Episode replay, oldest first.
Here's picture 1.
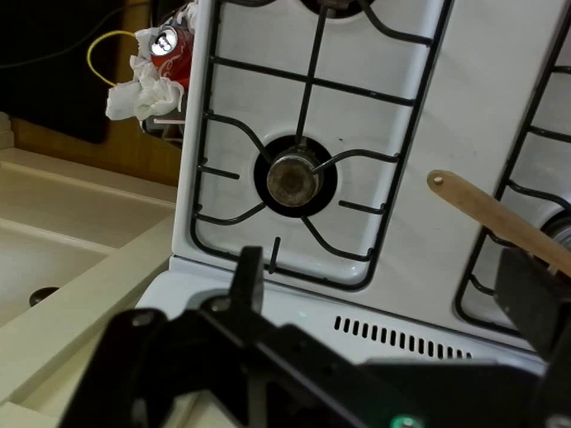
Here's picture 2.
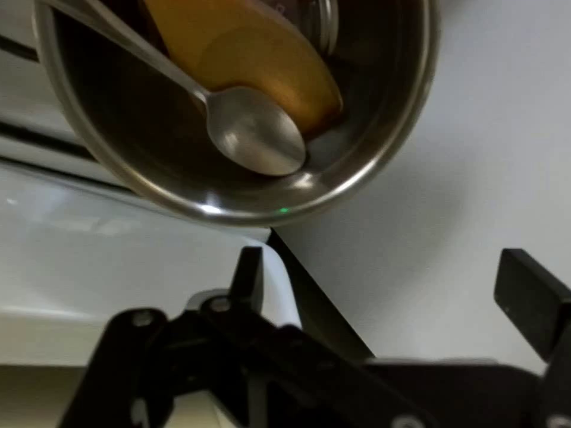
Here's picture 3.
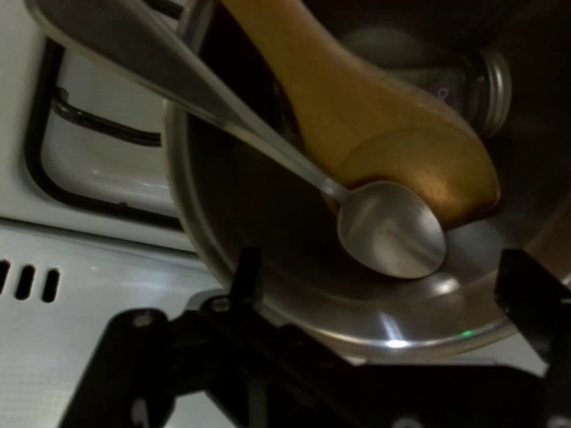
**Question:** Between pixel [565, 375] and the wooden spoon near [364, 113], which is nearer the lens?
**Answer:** Pixel [565, 375]

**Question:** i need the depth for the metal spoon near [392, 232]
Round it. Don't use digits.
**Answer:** Nineteen centimetres

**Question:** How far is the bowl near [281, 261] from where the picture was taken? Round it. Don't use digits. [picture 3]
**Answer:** Eighteen centimetres

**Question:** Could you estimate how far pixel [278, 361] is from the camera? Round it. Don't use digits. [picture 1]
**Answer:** Nine centimetres

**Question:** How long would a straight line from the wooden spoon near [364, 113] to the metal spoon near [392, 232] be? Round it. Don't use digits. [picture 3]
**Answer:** Six centimetres

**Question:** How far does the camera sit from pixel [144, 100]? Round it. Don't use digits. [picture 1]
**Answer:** Seventy-three centimetres

